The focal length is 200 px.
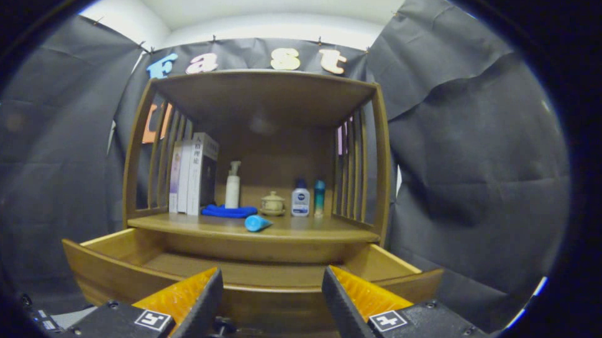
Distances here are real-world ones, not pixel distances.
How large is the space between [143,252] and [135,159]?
0.777 feet

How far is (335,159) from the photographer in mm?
711

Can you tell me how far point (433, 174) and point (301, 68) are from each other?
1055 millimetres

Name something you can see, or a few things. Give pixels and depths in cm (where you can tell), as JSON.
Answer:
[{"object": "drawer", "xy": [246, 273], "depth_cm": 35.0}, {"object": "knob", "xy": [222, 332]}, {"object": "countertop", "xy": [321, 227]}]

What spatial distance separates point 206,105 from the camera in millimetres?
530

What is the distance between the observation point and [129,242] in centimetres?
25.8

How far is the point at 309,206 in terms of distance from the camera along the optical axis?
0.658m

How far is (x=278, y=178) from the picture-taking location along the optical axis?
69.1 centimetres

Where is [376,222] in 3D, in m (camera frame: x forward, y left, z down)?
(0.379, -0.158, 0.121)

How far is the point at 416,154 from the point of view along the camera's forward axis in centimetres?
83.7

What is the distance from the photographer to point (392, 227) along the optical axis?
91.1 centimetres

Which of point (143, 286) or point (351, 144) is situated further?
point (351, 144)

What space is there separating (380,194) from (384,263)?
15.9cm

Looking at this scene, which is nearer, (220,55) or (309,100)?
(309,100)

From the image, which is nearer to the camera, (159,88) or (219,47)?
(159,88)

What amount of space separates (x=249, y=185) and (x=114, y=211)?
3.115ft

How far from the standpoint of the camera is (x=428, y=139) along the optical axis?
2.502 ft

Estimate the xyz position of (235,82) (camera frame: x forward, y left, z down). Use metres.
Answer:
(0.422, 0.149, -0.245)
